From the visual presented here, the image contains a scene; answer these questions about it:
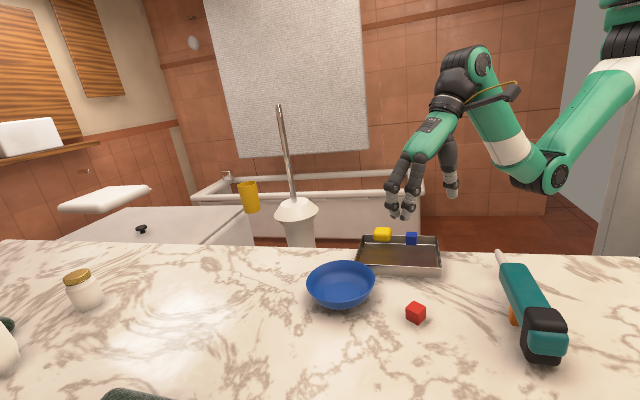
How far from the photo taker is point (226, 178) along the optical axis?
344.2cm

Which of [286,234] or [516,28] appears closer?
[286,234]

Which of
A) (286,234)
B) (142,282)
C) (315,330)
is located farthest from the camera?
(286,234)

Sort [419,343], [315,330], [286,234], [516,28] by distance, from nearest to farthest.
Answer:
[419,343], [315,330], [286,234], [516,28]

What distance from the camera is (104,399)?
0.54 m

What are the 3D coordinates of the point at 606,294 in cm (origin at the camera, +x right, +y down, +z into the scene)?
(64.9, 21.4, 67.0)

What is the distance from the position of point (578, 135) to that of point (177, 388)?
1.05 metres

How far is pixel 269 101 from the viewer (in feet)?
8.89

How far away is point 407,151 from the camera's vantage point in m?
0.54

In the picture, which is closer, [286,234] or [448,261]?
[448,261]

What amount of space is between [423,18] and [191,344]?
2.88 meters

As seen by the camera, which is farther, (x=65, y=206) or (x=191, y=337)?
(x=65, y=206)

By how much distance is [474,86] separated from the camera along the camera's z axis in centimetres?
54.2

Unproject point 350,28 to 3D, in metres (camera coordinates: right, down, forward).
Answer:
(0.239, -1.343, 2.316)

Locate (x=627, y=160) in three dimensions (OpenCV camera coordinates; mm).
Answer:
(982, -126, 944)

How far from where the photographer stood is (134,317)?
81.2 cm

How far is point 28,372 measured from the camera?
2.223 feet

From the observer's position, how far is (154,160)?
3231mm

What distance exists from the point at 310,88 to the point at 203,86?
57.32 inches

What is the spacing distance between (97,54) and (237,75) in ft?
3.96

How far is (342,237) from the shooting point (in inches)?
110.64

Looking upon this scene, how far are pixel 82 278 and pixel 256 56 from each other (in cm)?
229.3

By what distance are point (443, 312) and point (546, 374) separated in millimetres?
204
